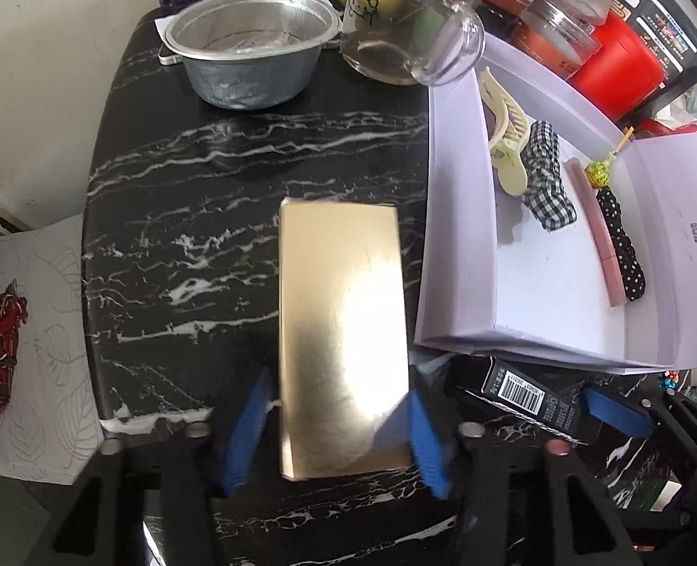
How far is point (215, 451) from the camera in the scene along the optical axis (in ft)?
0.212

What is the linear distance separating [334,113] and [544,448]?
0.637ft

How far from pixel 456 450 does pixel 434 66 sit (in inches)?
7.62

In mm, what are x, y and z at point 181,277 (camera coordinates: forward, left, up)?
(129, 78, 3)

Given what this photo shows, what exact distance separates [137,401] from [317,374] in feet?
0.305

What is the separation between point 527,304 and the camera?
0.163 metres

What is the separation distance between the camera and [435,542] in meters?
0.121

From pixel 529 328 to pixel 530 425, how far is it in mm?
60

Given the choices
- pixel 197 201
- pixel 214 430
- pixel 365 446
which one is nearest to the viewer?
pixel 214 430

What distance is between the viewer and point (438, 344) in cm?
13.9

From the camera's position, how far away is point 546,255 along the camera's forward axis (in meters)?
0.176

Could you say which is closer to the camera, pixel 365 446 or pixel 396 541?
pixel 365 446

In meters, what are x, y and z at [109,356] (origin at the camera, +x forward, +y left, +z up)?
(0.112, 0.115, -0.035)

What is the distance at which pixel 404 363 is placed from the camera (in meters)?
0.104

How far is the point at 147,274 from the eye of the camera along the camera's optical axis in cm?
12.6

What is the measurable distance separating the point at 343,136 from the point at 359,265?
10.1 centimetres

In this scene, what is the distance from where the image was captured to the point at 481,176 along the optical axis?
114mm

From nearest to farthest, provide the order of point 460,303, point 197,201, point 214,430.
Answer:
point 214,430 → point 460,303 → point 197,201

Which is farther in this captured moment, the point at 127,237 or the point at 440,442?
the point at 127,237

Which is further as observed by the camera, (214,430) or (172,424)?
(172,424)

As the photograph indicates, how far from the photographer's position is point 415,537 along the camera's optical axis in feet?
0.396

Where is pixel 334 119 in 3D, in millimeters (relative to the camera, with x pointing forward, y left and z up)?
(168, 7, 99)
